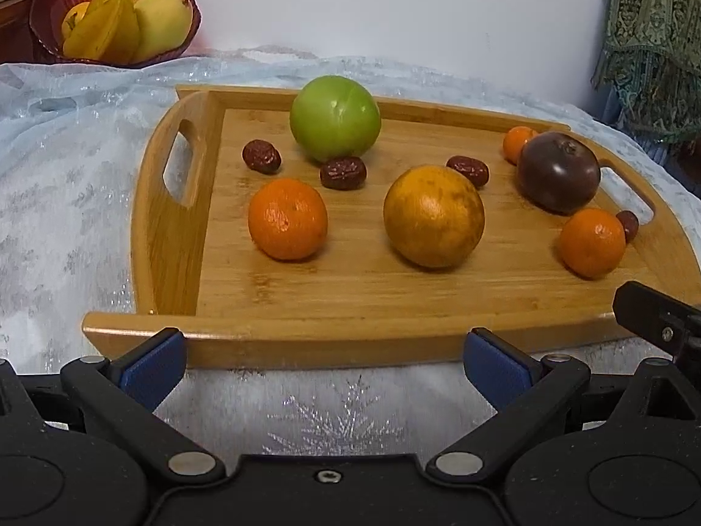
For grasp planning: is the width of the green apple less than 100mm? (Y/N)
Y

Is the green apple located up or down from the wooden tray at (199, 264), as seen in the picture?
up

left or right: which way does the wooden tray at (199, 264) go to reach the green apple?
right

